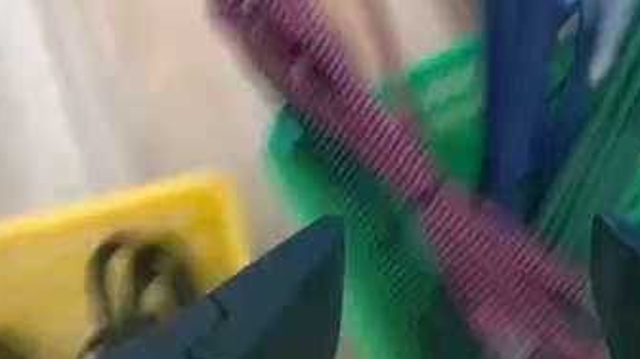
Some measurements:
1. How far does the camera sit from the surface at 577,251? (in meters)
The surface at 577,251 sits about 0.191 meters away.
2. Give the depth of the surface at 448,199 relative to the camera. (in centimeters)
Its depth is about 17.6 centimeters.
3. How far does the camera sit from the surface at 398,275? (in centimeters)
19.6 centimeters, roughly.
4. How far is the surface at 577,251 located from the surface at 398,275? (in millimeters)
Somewhere around 58 millimeters.
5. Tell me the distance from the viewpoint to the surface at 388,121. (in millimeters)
Estimated at 178 millimeters.
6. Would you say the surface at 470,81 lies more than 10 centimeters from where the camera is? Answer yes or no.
Yes
